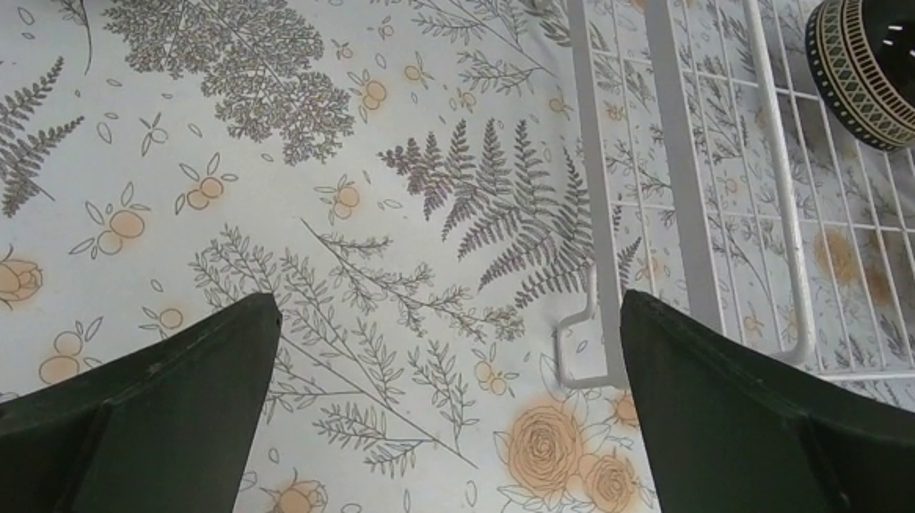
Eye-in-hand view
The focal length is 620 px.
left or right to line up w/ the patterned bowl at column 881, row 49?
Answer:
right
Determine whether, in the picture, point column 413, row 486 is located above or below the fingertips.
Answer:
below
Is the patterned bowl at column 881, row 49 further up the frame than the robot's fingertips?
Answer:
yes
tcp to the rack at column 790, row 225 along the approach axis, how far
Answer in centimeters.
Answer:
4.6 centimeters
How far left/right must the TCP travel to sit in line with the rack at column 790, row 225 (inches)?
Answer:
right: 4.3 inches
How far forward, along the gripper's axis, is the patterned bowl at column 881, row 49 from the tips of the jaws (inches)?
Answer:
9.1 inches
